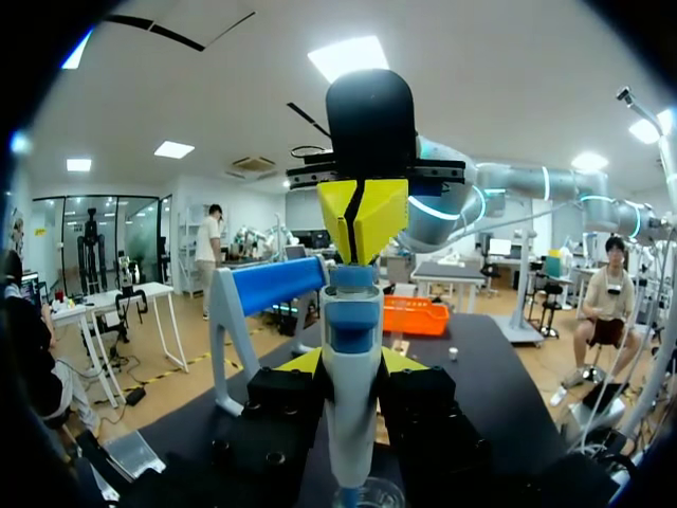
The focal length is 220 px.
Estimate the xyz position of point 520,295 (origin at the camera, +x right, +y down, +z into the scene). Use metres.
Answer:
(2.012, 0.361, 2.069)

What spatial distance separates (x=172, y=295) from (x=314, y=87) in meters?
4.51

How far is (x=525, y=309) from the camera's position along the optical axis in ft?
9.60

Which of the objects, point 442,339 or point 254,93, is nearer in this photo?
point 442,339

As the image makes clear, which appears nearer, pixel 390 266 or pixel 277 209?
pixel 390 266

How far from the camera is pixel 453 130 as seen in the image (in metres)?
2.52

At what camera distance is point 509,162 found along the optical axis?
3.16 m

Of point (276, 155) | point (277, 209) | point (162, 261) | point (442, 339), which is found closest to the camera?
point (442, 339)

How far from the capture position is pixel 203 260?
2612mm

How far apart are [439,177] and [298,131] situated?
3263mm

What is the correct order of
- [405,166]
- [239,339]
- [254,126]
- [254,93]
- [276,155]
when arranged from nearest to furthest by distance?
[405,166] < [239,339] < [254,93] < [254,126] < [276,155]

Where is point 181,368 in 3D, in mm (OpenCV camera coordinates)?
(-1479, 912, 1405)

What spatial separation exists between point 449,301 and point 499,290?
2.04m

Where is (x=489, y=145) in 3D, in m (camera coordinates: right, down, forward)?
(2.248, -1.930, 2.736)

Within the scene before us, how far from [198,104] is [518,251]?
21.706 feet

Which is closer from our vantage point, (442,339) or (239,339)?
(239,339)

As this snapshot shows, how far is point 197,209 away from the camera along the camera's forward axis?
3.81m

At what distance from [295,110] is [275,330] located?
8.629 feet

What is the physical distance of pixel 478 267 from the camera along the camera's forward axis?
4.61 meters

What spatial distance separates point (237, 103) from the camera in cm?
176.9

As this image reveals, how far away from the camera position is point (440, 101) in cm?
186.2

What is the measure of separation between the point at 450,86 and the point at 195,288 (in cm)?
520.5

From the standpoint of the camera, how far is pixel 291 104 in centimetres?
196.5
